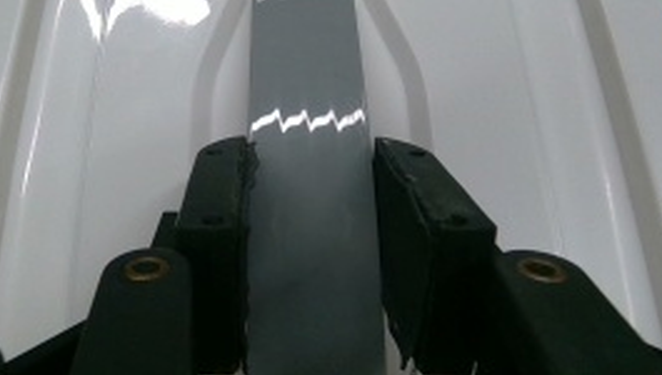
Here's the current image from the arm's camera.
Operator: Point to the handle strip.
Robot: (x=303, y=83)
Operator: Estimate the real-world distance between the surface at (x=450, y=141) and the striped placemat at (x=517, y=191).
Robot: Not in this picture.
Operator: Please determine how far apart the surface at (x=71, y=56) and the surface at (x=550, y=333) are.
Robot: Approx. 107 millimeters.
